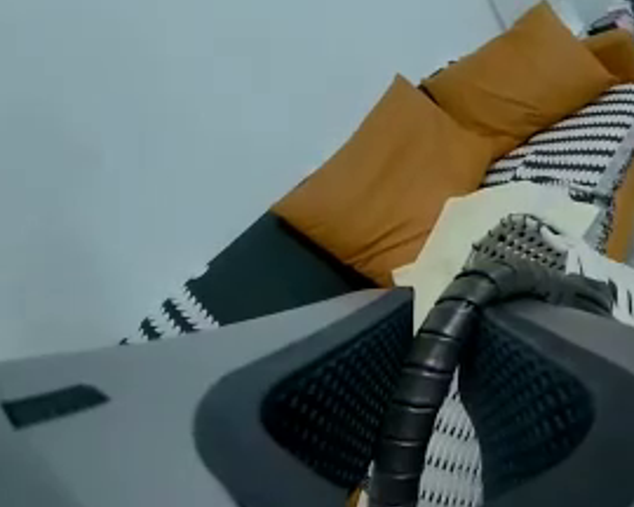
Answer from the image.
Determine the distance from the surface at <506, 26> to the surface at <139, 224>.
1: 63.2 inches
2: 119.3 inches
1
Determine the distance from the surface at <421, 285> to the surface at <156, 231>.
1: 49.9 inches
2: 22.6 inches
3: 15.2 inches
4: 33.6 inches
2
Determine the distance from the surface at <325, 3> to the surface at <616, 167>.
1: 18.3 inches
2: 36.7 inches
2
